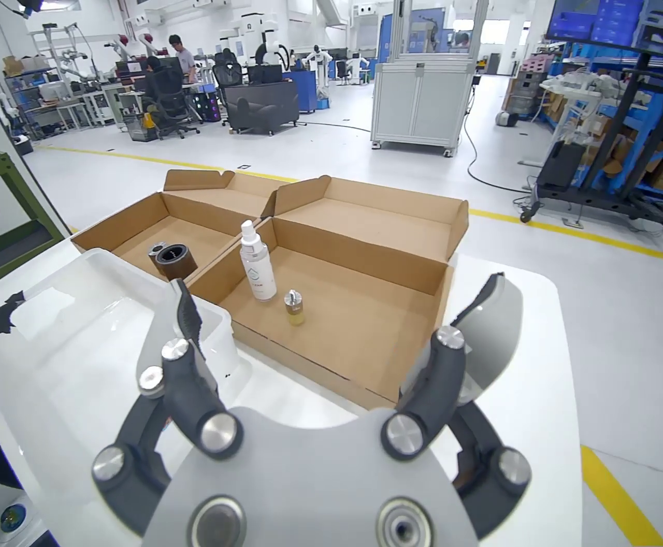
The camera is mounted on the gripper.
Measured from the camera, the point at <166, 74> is 346 cm away.
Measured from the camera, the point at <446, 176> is 216 cm away.
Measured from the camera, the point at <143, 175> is 248 cm away.
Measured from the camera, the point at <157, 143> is 344 cm away.
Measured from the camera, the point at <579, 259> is 130 cm away.
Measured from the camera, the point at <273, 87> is 309 cm away.
